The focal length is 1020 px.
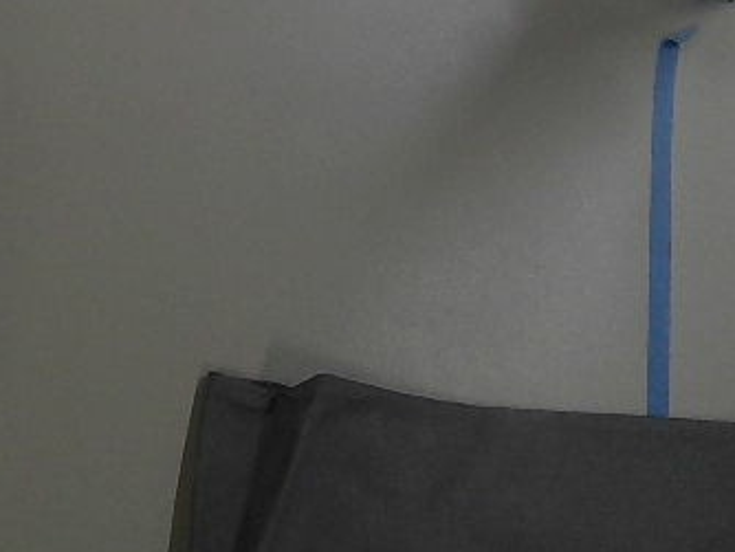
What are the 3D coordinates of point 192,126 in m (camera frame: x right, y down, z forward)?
(-0.067, -0.058, 0.390)

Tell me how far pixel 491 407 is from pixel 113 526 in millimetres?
149

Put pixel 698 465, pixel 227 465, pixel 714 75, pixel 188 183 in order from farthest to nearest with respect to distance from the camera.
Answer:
pixel 714 75
pixel 698 465
pixel 188 183
pixel 227 465

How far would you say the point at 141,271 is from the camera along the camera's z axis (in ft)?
1.195

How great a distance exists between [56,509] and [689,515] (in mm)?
240

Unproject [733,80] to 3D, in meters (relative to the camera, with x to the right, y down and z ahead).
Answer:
(0.167, -0.090, 0.493)

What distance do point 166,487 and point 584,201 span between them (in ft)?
0.701

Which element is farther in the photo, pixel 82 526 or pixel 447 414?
pixel 447 414

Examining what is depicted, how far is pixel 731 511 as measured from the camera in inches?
16.43

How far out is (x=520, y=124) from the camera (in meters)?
0.444

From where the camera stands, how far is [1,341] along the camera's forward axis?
1.110 feet

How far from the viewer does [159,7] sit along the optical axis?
0.402 meters

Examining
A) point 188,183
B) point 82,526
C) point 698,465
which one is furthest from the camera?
point 698,465

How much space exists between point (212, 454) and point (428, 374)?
90 mm

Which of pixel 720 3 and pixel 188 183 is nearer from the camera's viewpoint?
pixel 188 183

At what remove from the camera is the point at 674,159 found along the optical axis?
46.7cm

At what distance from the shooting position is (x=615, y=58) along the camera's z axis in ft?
1.553

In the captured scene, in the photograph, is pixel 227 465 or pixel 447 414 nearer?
pixel 227 465

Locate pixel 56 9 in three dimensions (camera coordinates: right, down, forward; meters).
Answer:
(-0.120, -0.103, 0.385)

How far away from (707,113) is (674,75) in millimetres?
22

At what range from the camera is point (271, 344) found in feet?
1.224

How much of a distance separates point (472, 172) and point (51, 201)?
171 mm

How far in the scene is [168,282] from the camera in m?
0.367
